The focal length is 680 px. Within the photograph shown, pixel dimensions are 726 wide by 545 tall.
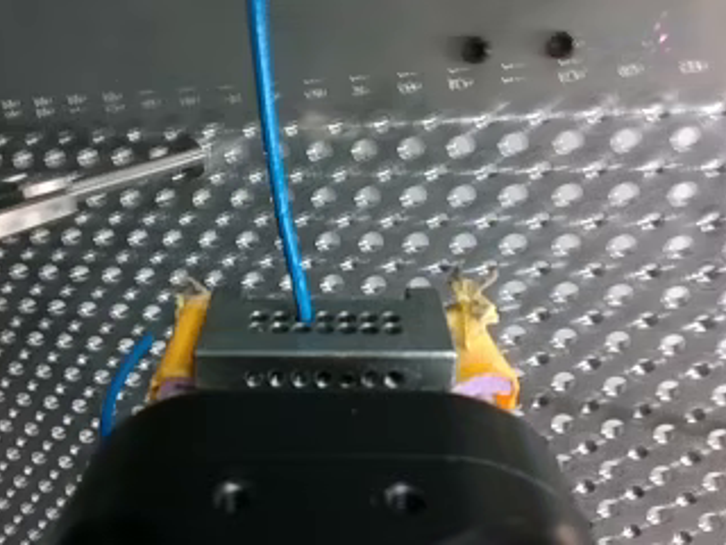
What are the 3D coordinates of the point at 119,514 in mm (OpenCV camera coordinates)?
(-25, 25, 68)

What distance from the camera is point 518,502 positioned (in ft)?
0.238

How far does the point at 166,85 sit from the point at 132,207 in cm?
6.2

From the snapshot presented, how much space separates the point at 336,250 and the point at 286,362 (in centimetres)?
20.2

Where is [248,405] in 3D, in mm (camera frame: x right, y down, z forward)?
(-14, 17, 85)

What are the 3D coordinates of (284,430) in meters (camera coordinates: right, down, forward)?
(-0.009, 0.019, 0.081)

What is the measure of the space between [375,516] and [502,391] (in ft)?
0.177

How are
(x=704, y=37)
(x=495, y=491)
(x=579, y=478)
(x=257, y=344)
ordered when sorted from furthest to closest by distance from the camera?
(x=579, y=478) > (x=704, y=37) > (x=257, y=344) > (x=495, y=491)

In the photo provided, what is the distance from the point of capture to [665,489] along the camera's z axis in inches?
11.87

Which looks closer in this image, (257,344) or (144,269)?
(257,344)

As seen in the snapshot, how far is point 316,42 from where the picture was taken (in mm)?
281

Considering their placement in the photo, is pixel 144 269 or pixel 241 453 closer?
pixel 241 453

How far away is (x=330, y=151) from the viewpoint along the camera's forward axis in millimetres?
293

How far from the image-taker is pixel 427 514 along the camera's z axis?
0.070 m

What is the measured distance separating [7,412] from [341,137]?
0.269 metres

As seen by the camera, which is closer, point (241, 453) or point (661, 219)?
point (241, 453)

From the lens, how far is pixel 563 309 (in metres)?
0.286

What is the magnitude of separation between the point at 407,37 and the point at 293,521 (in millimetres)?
234

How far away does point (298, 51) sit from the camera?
0.932ft

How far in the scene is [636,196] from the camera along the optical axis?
265mm

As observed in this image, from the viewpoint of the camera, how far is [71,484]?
1.309 ft

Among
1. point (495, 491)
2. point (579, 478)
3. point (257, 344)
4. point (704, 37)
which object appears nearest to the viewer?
point (495, 491)

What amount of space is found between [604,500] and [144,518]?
28.5cm
